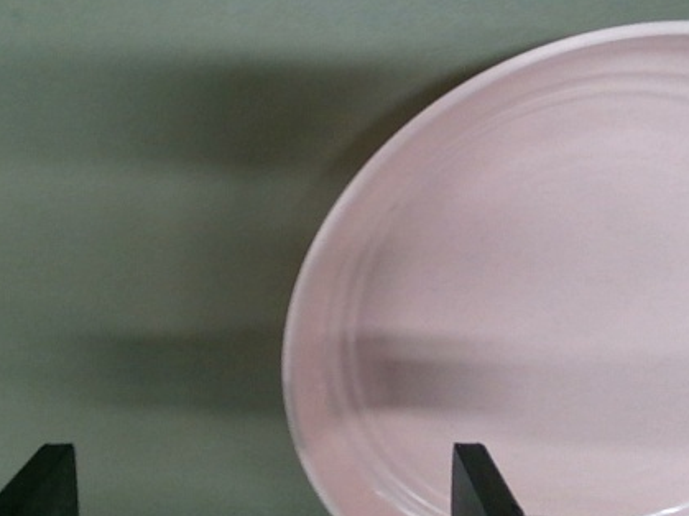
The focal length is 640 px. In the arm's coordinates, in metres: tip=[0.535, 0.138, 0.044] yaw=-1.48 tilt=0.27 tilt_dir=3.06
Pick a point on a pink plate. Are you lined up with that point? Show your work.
Pink plate: pixel (569, 276)
Spot straight below the gripper: (282, 344)
Gap right in the picture ~ 0.092 m
Gap up in the picture ~ 0.027 m
Picture right, in the arm's axes = (cos(yaw), sin(yaw)) = (cos(-1.48), sin(-1.48)) = (0.091, -0.996)
Picture up, in the arm's axes = (-sin(yaw), cos(yaw)) = (0.996, 0.091)
Move = gap right * picture right + gap up * picture up = 0.092 * (0.091, -0.996) + 0.027 * (0.996, 0.091) = (0.035, -0.089) m
New position = tip + move = (0.535, 0.138) + (0.035, -0.089) = (0.570, 0.049) m
Length of the move = sqrt(0.035**2 + (-0.089)**2) = 0.096 m
Lined up (within 0.02 m)? 0.096 >= 0.02, so no
